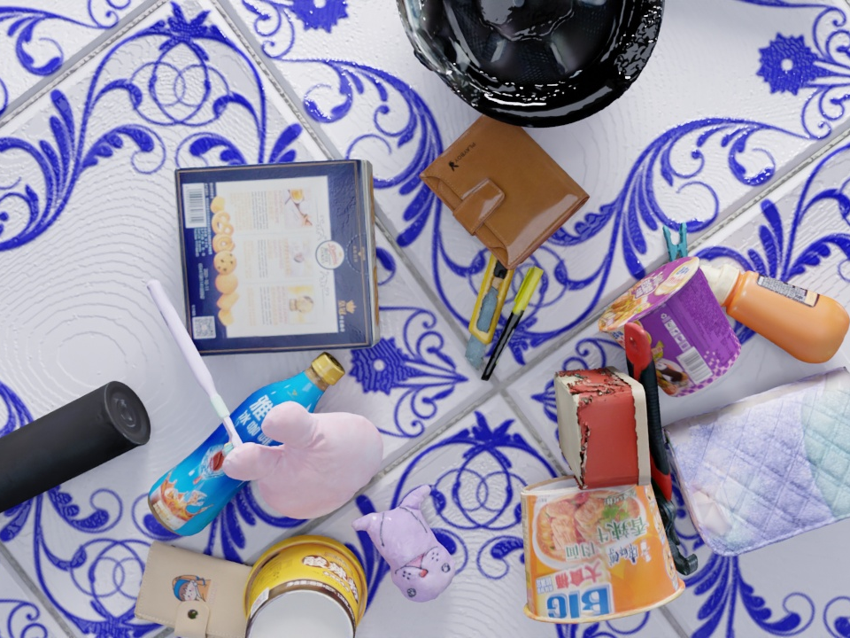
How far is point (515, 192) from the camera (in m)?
0.763
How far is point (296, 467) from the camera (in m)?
0.724
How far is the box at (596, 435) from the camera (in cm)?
72.9
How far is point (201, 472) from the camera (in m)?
0.750
